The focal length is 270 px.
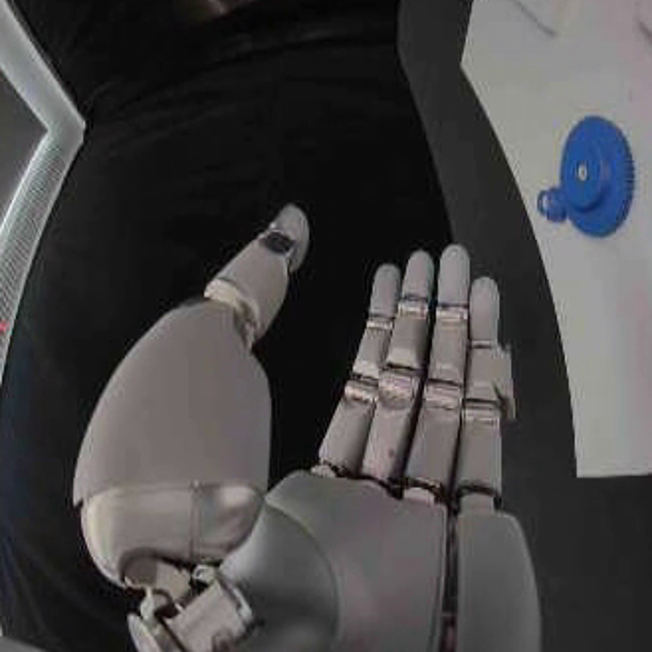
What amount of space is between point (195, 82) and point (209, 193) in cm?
71.0

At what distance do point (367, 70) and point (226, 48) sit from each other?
27.14 inches

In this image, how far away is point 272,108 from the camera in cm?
89.3

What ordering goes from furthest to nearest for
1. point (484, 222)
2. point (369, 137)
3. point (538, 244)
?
point (369, 137) > point (484, 222) > point (538, 244)

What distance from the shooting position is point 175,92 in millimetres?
1049

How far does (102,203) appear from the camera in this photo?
0.915 meters

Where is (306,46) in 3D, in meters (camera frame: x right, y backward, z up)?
(-0.071, -0.978, 1.028)

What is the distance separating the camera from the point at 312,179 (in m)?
0.769

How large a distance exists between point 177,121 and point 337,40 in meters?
0.790

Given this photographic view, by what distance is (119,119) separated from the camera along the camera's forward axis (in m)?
1.092

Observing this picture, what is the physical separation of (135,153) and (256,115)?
0.632 metres

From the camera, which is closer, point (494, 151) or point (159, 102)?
point (494, 151)

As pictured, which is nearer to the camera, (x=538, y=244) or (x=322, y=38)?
(x=538, y=244)

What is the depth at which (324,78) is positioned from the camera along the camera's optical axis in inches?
35.60

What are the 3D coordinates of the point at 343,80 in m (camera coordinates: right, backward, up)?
(0.083, -0.887, 0.768)

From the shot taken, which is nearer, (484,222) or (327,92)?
(484,222)

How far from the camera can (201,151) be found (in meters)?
0.887

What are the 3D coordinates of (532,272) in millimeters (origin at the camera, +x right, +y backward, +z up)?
(191, -206, 38)

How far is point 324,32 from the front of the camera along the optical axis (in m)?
0.925

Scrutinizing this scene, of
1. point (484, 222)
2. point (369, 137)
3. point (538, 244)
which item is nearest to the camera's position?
point (538, 244)

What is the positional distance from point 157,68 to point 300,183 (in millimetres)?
1096

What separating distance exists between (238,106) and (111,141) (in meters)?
0.826

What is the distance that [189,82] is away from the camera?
1.050 metres
